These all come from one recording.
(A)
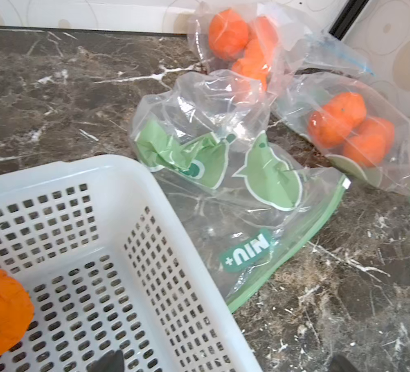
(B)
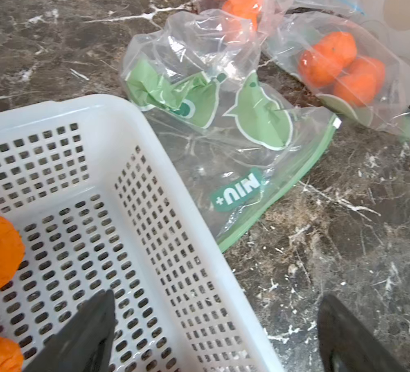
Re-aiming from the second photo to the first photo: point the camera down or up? Up
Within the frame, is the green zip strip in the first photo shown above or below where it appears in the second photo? Below
